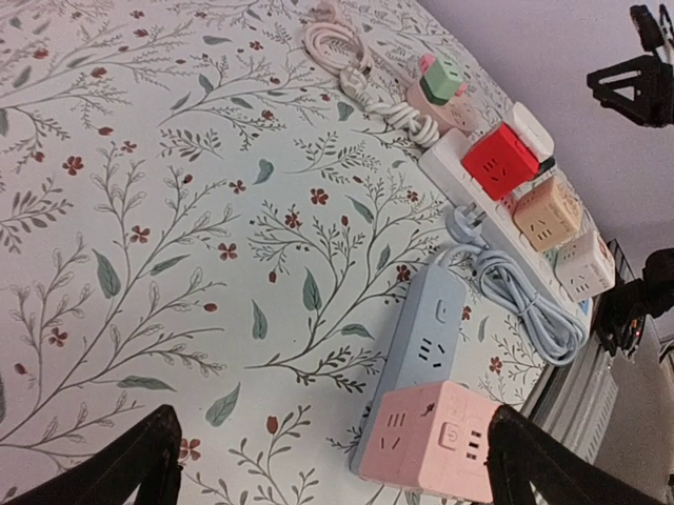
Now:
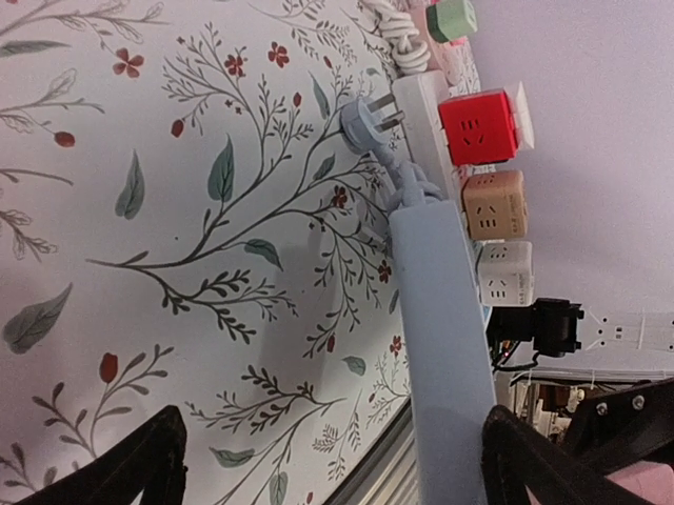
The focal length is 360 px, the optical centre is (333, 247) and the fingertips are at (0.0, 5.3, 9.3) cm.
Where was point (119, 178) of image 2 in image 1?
[249, 318]
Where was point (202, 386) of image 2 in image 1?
[336, 426]
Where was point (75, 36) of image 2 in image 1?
[190, 248]
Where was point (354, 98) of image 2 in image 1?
[389, 194]
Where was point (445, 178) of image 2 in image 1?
[491, 216]
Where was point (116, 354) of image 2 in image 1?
[275, 415]
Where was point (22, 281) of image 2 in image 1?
[211, 388]
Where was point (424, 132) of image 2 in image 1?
[458, 188]
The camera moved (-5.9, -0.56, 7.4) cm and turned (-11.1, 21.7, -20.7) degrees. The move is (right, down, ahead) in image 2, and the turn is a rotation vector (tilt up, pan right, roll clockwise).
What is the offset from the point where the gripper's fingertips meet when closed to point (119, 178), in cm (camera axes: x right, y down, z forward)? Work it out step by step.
In image 1: (249, 318)
Lens distortion: too large to triangulate
Depth by eye ≈ 11.7 cm
Right of the camera ≈ -8.0 cm
Down from the camera ≈ -2.6 cm
From the fingertips = (right, down, depth) − fingertips = (-8.0, -2.6, 11.7) − (0.0, 5.3, 9.3) = (-8.0, -7.9, 2.4) cm
Between the fingers? no
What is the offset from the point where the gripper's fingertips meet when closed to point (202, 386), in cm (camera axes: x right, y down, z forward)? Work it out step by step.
In image 1: (336, 426)
Lens distortion: too large to triangulate
Depth by eye ≈ 14.2 cm
Right of the camera ≈ -5.7 cm
Down from the camera ≈ 6.1 cm
From the fingertips = (right, down, depth) − fingertips = (-5.7, 6.1, 14.2) − (0.0, 5.3, 9.3) = (-5.7, 0.8, 4.9) cm
Between the fingers? no
